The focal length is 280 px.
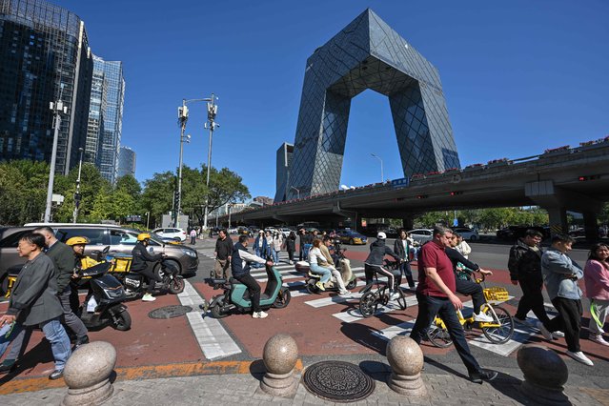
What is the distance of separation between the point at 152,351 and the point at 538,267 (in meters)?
6.39

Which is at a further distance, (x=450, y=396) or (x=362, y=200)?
(x=362, y=200)

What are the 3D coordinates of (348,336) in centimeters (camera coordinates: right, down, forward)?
(76, 232, 481)

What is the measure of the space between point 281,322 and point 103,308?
3181 millimetres

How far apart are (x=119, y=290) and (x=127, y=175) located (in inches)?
3130

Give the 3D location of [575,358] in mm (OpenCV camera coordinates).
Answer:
(3913, 2253, 4012)

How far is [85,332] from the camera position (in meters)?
4.00

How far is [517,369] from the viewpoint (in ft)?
12.2

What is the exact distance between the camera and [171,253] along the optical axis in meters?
9.42

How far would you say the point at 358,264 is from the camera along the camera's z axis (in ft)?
46.4

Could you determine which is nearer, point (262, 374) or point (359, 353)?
point (262, 374)

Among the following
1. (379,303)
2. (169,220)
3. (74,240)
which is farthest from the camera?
(169,220)

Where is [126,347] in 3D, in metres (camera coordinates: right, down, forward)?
(-2.78, 2.25, 4.32)

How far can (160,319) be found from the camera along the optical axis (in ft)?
18.3

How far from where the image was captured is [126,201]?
145 feet

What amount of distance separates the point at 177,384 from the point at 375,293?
4124 mm

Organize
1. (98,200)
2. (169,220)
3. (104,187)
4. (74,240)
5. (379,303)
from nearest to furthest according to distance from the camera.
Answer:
1. (74,240)
2. (379,303)
3. (169,220)
4. (98,200)
5. (104,187)

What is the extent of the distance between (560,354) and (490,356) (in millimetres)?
1123

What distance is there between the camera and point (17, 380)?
3367 mm

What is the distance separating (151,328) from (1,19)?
118 m

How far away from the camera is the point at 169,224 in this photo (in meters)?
32.1

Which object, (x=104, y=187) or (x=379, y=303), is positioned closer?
(x=379, y=303)

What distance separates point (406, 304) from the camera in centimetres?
662
